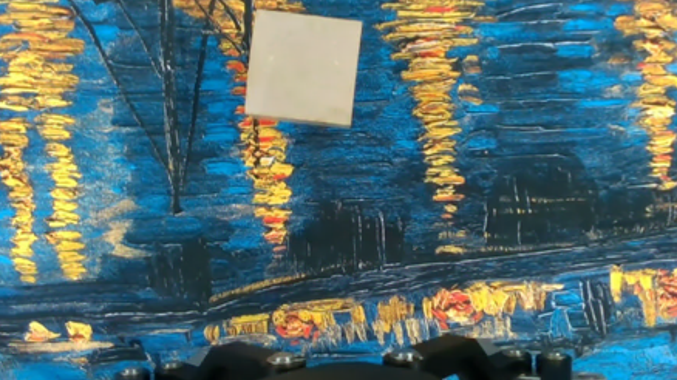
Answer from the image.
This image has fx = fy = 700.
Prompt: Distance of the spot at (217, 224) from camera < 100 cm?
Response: Yes

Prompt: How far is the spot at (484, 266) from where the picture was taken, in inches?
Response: 17.5

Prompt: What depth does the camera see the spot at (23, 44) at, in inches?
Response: 17.3

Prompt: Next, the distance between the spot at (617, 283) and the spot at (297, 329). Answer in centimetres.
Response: 20.7

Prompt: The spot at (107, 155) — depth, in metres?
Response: 0.443

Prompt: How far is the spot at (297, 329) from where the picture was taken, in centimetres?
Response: 44.9

